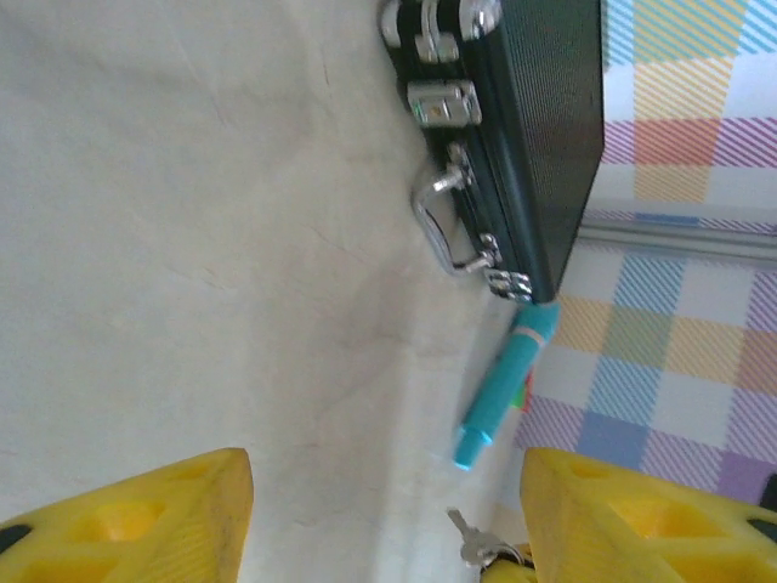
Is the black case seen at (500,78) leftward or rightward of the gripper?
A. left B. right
B.
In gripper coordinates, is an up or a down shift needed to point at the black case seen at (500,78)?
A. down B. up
B.
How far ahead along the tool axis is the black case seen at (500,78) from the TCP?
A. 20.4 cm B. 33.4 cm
A.
